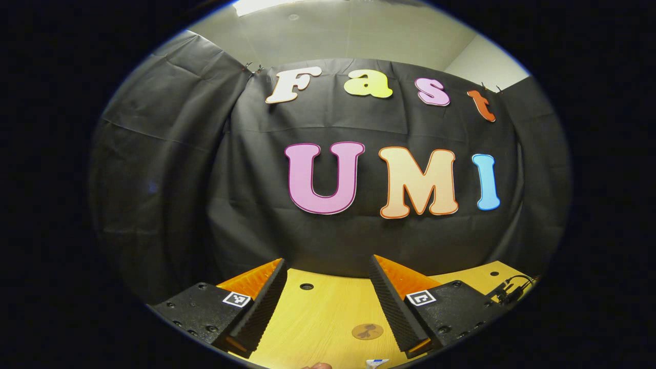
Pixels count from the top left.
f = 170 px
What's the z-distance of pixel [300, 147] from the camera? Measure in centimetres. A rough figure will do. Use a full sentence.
The range from the camera to pixel [300, 147] is 75cm.

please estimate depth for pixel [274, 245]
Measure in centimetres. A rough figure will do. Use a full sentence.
Pixel [274, 245] appears at a camera distance of 76cm.

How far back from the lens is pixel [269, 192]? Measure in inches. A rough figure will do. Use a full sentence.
The depth of pixel [269, 192] is 30in.

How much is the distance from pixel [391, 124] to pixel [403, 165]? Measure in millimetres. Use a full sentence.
The Euclidean distance from pixel [391, 124] to pixel [403, 165] measures 238mm.

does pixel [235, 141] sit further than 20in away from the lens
yes

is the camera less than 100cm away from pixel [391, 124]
yes

